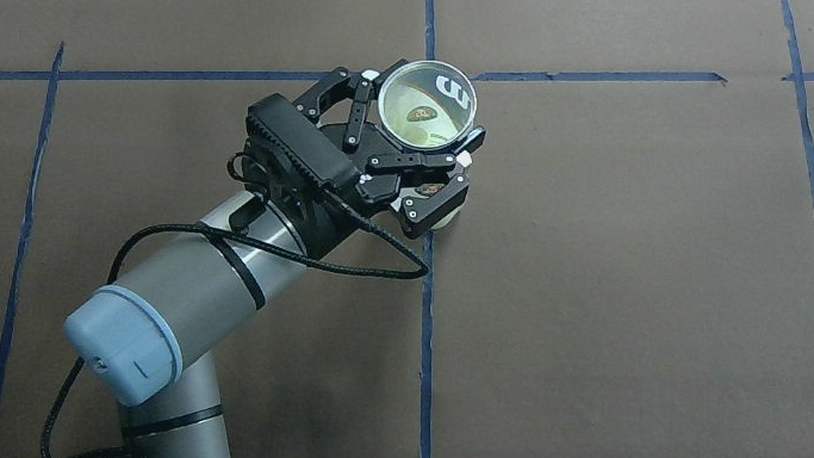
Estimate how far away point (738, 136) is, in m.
0.878
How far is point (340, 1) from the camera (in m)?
0.932
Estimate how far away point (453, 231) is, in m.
0.833
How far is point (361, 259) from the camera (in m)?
0.826
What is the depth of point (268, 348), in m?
0.793
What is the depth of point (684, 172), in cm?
86.1
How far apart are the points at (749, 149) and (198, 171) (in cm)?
57.2
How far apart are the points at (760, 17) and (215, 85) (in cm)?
60.5
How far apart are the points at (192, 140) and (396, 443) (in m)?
0.371
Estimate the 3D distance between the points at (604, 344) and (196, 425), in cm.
38.1
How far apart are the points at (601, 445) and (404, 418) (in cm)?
18.2
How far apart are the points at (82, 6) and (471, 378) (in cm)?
59.0
